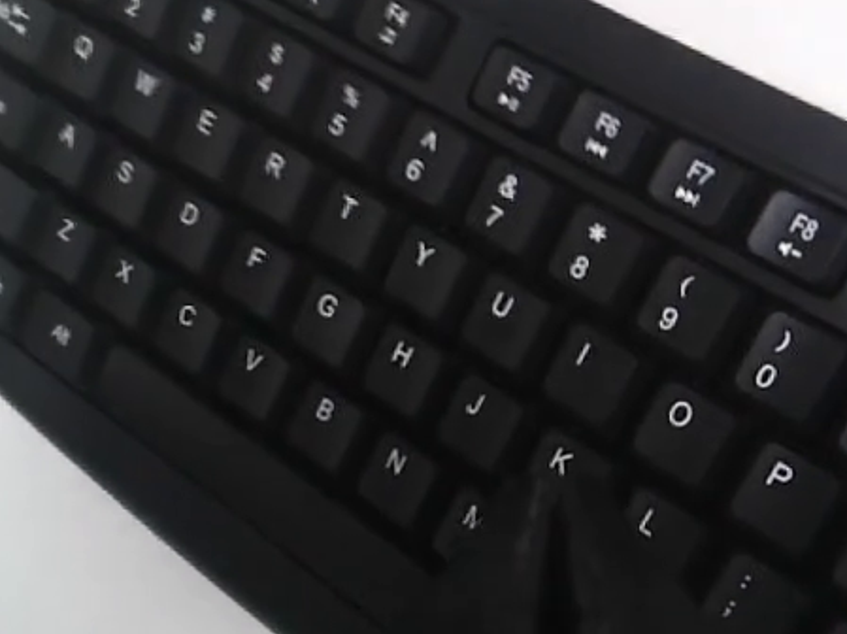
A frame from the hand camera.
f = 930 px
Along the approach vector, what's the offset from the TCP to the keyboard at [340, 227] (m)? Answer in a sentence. Projected onto the approach axis, the distance from the fingertips to the keyboard at [340, 227] comes to 0.079 m.
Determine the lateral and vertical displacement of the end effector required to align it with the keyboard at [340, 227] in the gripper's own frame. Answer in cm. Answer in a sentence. The alignment correction needed for the keyboard at [340, 227] in the tool frame is 4.0 cm to the left and 2.9 cm up.
